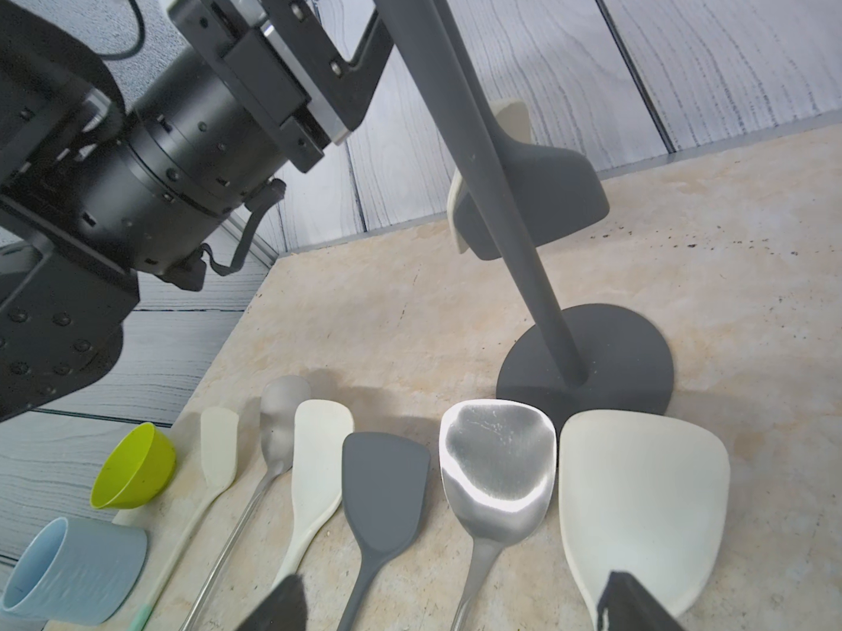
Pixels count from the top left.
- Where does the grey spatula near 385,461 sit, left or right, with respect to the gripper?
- The grey spatula near 385,461? left.
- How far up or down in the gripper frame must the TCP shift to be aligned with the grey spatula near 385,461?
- Shift 12.9 centimeters down.
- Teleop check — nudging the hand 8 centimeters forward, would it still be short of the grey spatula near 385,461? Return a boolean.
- true
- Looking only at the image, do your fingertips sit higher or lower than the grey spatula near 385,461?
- The fingertips are lower in the image.
